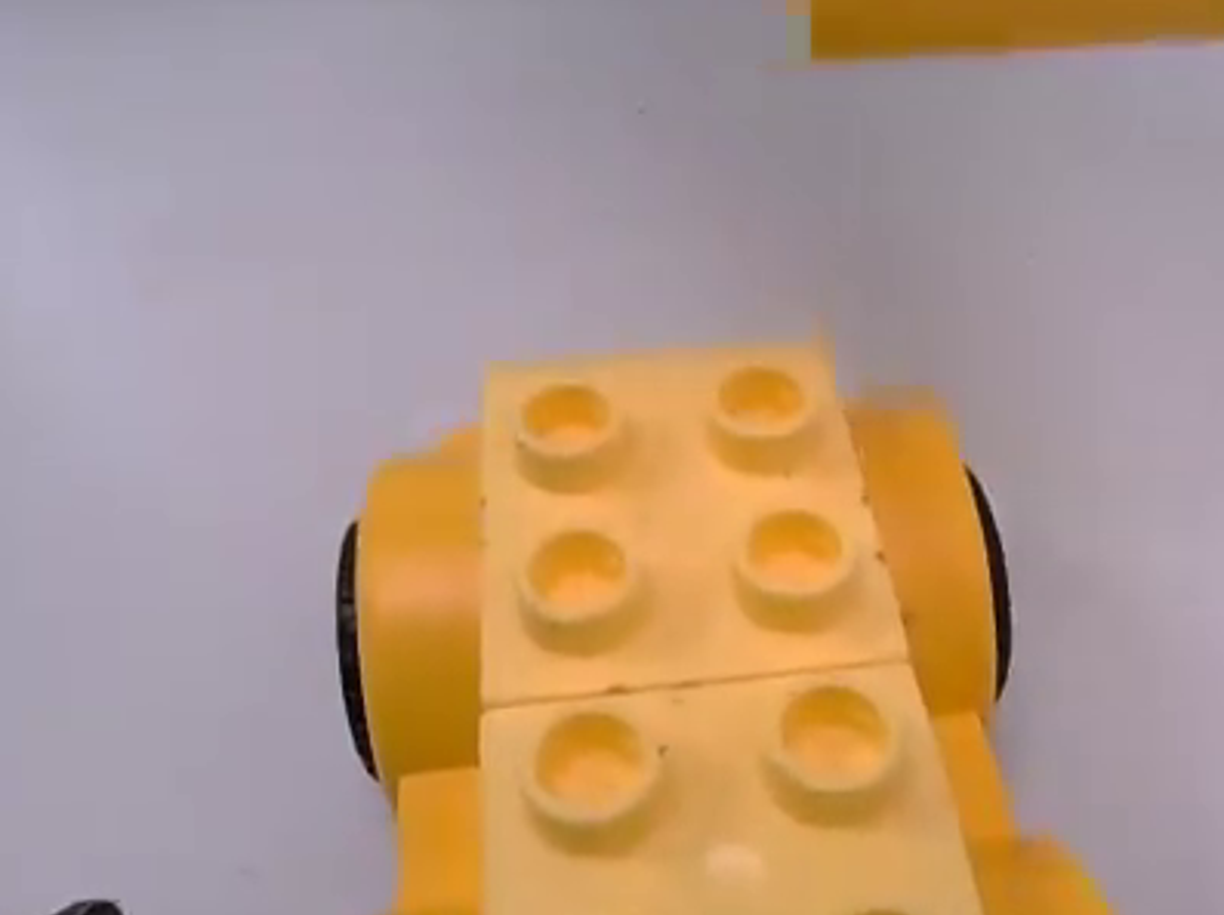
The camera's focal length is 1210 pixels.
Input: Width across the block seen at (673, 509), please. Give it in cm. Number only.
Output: 2.9
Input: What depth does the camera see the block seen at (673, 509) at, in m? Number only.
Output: 0.094
